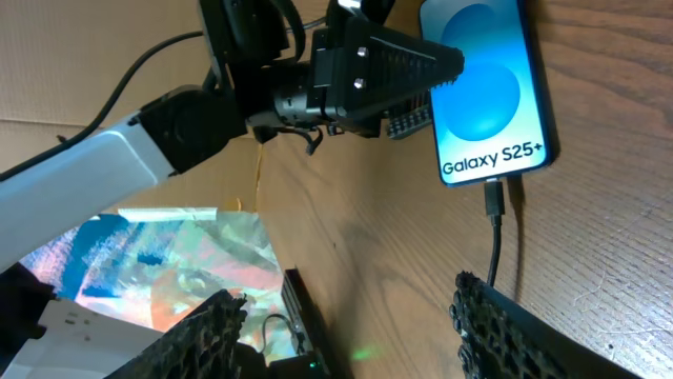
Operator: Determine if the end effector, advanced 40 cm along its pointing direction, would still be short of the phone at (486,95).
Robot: no
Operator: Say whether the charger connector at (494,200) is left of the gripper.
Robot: no
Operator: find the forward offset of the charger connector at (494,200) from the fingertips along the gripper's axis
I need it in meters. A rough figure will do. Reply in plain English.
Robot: Looking down the gripper's axis, the fingertips are behind the charger connector at (494,200) by 0.14 m.
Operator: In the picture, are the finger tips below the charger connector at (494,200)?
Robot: Yes.
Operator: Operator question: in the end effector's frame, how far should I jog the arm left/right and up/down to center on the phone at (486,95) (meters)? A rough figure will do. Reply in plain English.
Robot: To line the gripper up with the phone at (486,95) in its own frame, it should move 0.11 m right and 0.03 m up.
